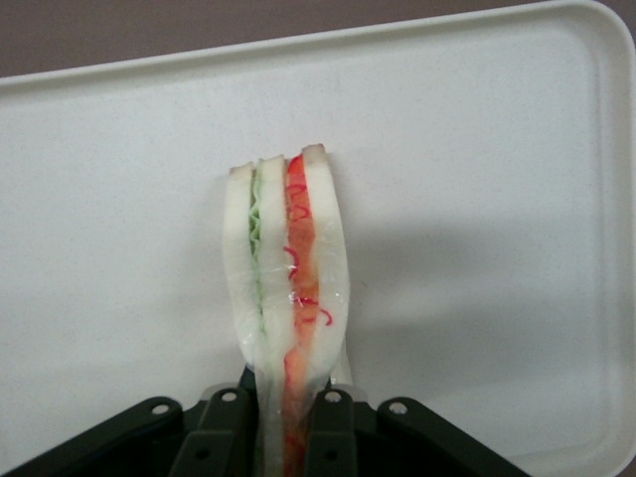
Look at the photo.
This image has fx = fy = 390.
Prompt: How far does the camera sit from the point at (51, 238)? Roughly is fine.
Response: 198 mm

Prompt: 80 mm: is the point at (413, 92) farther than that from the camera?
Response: yes

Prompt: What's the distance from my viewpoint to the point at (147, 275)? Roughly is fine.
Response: 203 mm

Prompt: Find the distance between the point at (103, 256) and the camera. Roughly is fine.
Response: 200 mm

